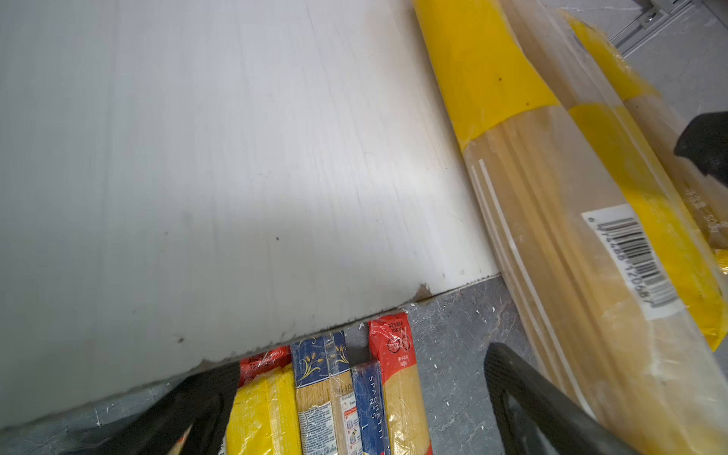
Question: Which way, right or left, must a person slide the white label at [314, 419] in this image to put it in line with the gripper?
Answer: Right.

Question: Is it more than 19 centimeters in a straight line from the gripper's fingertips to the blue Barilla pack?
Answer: Yes.

